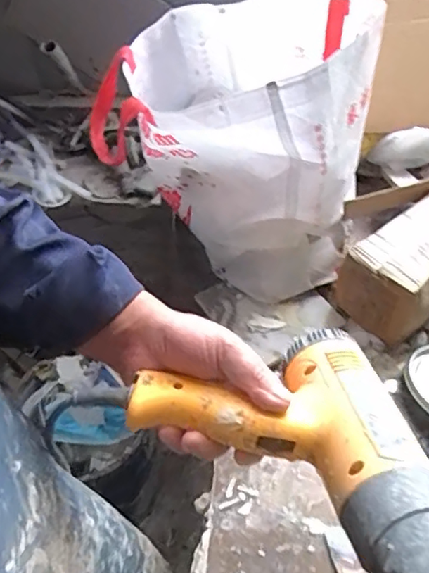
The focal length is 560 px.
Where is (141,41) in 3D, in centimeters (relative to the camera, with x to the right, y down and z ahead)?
(-9.5, -31.5, 71.6)

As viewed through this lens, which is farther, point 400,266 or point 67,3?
point 67,3

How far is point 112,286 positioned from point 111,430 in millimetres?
725

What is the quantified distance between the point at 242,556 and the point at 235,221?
1.288 feet

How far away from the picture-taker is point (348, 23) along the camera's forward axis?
2.293 feet

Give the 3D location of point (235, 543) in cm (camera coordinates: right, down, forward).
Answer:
(2.2, 26.9, 60.6)

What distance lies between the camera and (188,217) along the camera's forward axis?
78.5cm

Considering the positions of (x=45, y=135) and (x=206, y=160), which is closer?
(x=206, y=160)

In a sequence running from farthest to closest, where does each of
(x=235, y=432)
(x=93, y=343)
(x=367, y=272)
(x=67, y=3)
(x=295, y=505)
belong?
(x=67, y=3) > (x=367, y=272) > (x=295, y=505) > (x=93, y=343) > (x=235, y=432)

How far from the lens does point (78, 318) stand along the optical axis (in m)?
0.421

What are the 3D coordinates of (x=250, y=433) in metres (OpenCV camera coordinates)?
(0.026, 0.103, 0.401)

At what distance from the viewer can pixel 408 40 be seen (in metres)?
0.852

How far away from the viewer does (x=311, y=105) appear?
606mm

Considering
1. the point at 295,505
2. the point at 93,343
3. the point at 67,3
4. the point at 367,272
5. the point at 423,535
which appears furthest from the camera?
the point at 67,3

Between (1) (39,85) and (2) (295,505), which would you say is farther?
(1) (39,85)

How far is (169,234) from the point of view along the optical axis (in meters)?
1.083

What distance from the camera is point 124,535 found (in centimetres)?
57.6

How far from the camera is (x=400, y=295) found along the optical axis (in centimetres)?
67.5

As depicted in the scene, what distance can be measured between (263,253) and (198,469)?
787mm

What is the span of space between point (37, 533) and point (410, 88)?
31.80 inches

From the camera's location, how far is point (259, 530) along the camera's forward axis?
2.008 feet

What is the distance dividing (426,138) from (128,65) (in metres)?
0.457

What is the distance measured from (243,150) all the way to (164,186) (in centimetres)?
16.7
